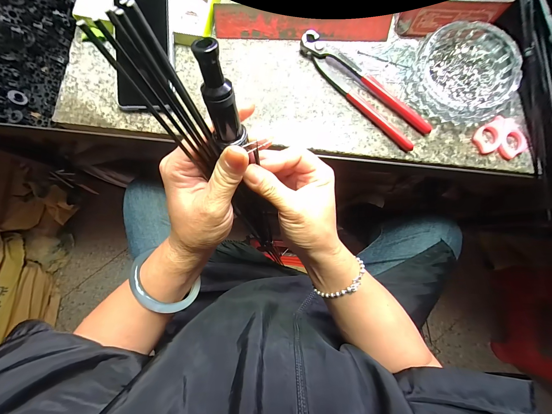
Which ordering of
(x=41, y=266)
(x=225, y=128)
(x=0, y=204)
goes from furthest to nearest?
1. (x=41, y=266)
2. (x=0, y=204)
3. (x=225, y=128)

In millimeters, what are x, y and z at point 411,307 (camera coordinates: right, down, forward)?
(234, 175, 403)

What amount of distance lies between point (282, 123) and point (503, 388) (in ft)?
1.109

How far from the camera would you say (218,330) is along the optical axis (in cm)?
23.5

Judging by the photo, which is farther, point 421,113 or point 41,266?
point 41,266

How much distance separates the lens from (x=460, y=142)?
0.974 ft

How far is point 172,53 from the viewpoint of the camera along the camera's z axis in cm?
29.7

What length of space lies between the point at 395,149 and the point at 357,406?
0.892 ft

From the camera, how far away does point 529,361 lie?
2.729 ft

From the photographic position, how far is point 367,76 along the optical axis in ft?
1.011

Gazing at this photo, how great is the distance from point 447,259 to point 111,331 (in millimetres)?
504

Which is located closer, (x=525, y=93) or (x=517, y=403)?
(x=517, y=403)

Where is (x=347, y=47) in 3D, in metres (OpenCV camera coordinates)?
(0.097, -0.217, 0.317)

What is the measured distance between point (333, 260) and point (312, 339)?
0.375 feet

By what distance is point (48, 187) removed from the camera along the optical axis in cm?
94.0

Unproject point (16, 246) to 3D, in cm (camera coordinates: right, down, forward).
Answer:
(-102.4, 15.5, 91.8)

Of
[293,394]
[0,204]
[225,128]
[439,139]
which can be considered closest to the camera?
[225,128]

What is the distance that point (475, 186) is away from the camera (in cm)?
101.2

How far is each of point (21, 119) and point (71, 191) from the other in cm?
78.9

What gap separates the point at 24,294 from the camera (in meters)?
0.956

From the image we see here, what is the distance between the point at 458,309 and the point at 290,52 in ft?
4.112

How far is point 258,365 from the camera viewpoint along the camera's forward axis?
0.196 meters

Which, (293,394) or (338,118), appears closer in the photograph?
(293,394)
